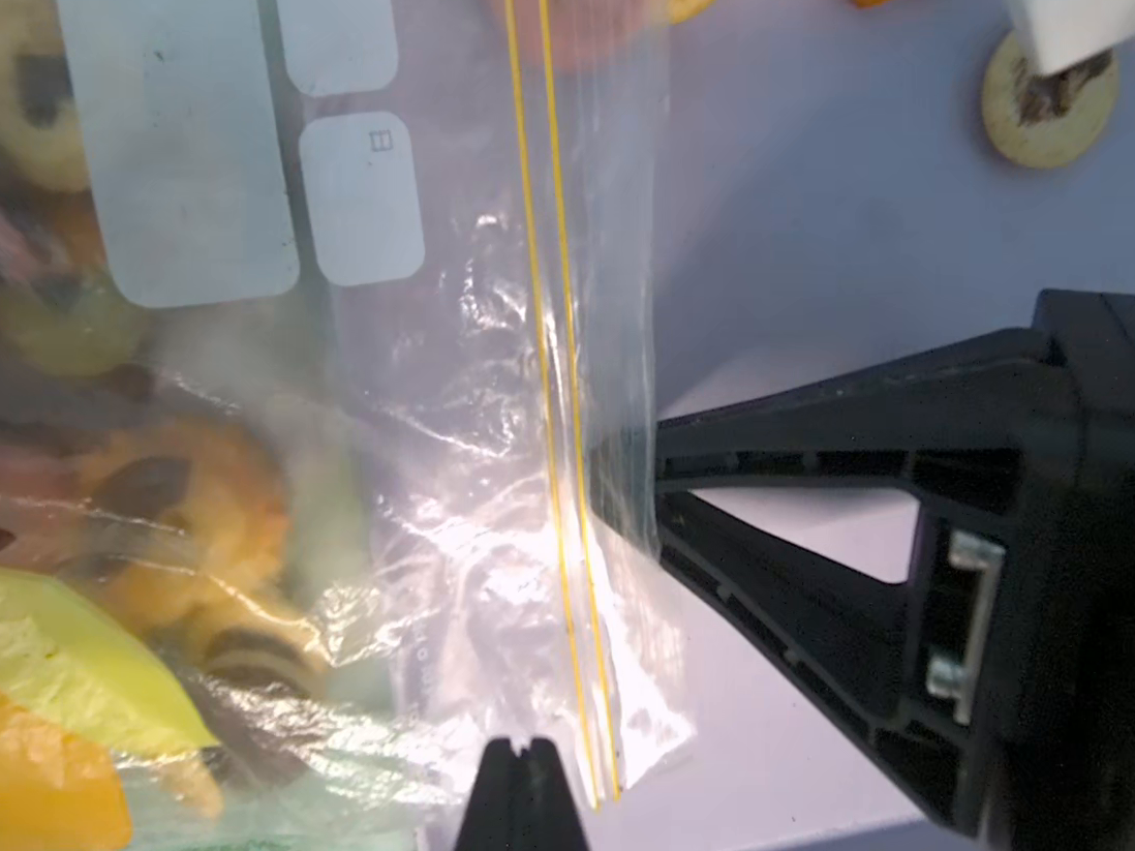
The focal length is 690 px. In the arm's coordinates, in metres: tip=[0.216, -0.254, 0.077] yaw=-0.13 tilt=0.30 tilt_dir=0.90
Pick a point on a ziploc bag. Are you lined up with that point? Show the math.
Ziploc bag: pixel (166, 338)
Going straight down, the gripper lands at: (464, 584)
Gap right in the image ≈ -0.052 m
Gap up in the image ≈ 0.051 m
Image right, in the arm's axes = (cos(yaw), sin(yaw)) = (cos(-0.13), sin(-0.13)) = (0.992, -0.130)
Image up, in the arm's axes = (-sin(yaw), cos(yaw)) = (0.130, 0.992)
Move = gap right × image right + gap up × image up = -0.052 × (0.992, -0.130) + 0.051 × (0.130, 0.992) = (-0.045, 0.057) m
New position = tip + move = (0.216, -0.254) + (-0.045, 0.057) = (0.171, -0.197) m
Distance to move = √((-0.045)² + 0.057²) = 0.073 m
Lined up (within 0.02 m)? 0.073 ≥ 0.02, so no
